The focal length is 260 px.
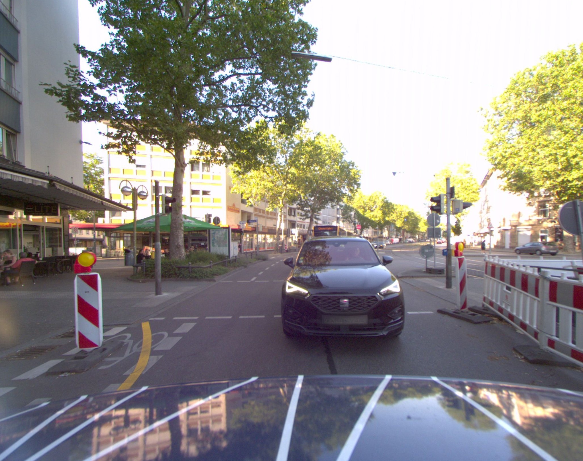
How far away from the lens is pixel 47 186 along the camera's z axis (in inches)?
355

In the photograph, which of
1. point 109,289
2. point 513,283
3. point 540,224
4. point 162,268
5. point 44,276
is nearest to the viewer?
point 513,283

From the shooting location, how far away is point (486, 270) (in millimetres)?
4948

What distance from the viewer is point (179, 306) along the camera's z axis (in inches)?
272

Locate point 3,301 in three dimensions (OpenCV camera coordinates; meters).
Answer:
(-8.16, 2.01, 7.57)

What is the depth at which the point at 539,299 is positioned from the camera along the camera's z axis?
306 centimetres

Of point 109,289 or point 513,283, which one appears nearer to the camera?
point 513,283

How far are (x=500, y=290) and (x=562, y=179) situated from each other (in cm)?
3100

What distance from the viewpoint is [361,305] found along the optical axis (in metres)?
3.20

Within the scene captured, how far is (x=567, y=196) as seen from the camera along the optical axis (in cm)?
3072

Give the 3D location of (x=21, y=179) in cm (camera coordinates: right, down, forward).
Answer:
(-805, -150, 817)

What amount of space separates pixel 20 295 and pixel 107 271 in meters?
7.40

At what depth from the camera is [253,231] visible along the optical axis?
3770 cm

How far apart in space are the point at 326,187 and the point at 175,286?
34218 mm

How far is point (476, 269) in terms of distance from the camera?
4.75 meters

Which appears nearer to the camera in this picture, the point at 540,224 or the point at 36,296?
the point at 36,296

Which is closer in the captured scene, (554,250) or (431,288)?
(431,288)

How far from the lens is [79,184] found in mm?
16183

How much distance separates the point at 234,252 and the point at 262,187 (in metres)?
10.4

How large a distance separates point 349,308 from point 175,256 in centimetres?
1061

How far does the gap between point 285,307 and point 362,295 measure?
1.04 meters

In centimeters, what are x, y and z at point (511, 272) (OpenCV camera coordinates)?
(358, 68, 406)

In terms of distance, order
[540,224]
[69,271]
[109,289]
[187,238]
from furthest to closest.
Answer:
[540,224]
[187,238]
[69,271]
[109,289]
